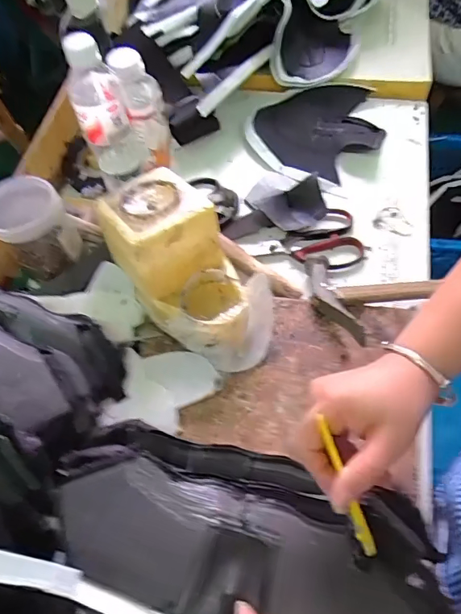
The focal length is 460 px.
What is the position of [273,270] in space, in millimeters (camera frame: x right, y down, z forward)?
(55, -47, 591)

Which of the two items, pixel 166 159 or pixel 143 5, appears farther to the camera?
pixel 143 5

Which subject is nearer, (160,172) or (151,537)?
(151,537)

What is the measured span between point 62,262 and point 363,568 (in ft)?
1.518

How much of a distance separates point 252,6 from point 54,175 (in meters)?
0.380

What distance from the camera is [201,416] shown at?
47.9cm

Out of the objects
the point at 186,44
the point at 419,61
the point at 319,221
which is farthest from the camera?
the point at 419,61

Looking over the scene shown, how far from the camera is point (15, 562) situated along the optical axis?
28.4 centimetres

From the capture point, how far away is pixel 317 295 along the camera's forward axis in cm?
52.4

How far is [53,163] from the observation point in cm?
65.9

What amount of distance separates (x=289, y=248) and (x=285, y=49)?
0.347 m

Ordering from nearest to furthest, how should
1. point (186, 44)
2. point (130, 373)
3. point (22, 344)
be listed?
point (22, 344)
point (130, 373)
point (186, 44)

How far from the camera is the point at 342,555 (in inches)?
13.63

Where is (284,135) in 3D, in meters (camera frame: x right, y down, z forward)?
(0.084, -0.265, 0.713)

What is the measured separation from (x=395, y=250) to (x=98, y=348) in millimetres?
396

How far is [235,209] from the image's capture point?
65.2 cm

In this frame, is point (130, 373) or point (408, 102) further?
point (408, 102)

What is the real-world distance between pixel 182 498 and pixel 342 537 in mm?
128

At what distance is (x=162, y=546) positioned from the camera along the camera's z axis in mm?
352

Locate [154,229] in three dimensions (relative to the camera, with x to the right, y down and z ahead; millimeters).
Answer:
(-76, -78, 459)

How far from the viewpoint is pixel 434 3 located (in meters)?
1.041

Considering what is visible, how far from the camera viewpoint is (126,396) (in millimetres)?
490

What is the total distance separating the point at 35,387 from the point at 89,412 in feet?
0.181
